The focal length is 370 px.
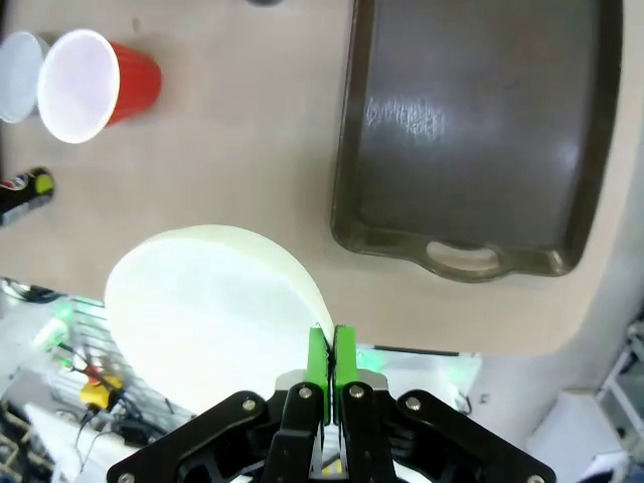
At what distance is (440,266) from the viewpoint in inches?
14.15

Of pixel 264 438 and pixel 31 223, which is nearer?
pixel 264 438

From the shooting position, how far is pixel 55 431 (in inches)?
29.66

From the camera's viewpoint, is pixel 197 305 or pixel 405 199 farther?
pixel 405 199

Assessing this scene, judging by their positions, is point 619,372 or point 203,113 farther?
point 619,372

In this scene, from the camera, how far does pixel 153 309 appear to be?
0.549 ft

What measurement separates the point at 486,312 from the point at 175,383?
36.1 cm

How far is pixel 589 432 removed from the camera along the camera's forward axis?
139.3cm

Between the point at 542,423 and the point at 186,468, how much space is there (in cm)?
232.1

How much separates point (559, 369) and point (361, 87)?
1852mm

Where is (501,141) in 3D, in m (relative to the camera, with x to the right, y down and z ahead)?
(0.175, -0.109, 0.328)

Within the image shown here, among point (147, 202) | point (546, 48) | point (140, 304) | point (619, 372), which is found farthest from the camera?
point (619, 372)

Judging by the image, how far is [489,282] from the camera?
15.56 inches

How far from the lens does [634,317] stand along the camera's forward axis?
1388 millimetres

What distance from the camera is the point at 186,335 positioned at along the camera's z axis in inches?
6.98

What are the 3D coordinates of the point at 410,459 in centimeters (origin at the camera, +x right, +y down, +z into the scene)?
(2.5, 6.2, 9.5)

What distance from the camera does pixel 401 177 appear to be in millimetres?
351

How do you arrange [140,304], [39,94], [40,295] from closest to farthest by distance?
1. [140,304]
2. [39,94]
3. [40,295]

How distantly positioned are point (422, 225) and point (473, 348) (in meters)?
0.19

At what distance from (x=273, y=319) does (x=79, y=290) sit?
430mm

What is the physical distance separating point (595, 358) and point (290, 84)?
6.597 feet

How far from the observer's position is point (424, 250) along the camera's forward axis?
36.7 centimetres

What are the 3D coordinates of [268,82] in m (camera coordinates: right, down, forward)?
(-0.057, -0.162, 0.325)
